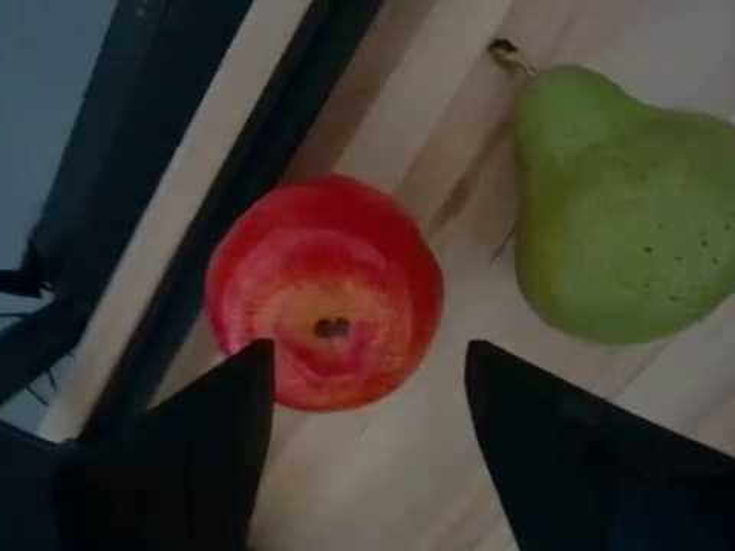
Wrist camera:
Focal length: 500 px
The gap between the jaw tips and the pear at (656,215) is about 8.4 cm.
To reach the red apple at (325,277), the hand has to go left.
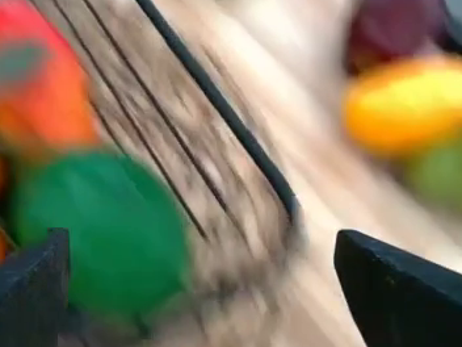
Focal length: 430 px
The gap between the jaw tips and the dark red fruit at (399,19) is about 27.3 cm.
